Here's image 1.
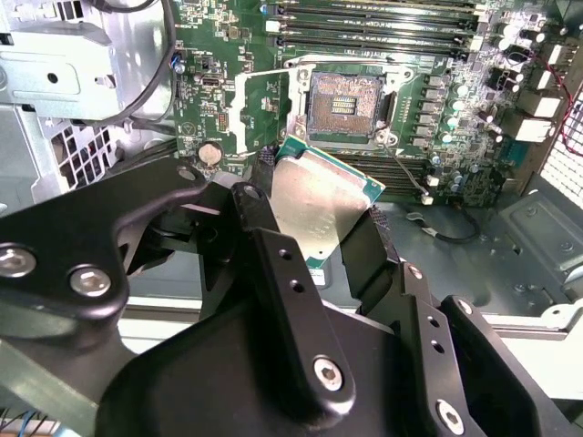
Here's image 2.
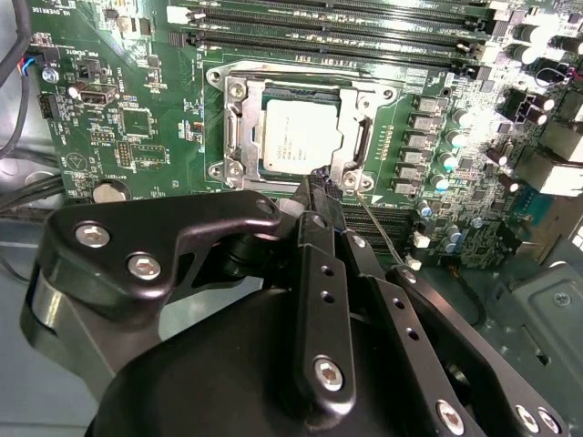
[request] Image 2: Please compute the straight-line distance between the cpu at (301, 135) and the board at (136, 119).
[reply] roughly 9.4 centimetres
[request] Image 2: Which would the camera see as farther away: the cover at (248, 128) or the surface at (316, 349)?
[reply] My answer is the cover at (248, 128).
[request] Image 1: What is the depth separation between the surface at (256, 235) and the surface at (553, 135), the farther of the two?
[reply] 18.7 centimetres more distance.
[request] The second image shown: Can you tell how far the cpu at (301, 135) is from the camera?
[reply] That's 20.2 centimetres.
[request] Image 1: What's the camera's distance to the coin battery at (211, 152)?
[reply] Its depth is about 32.0 centimetres.
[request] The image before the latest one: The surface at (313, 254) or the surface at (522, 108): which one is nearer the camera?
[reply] The surface at (313, 254).
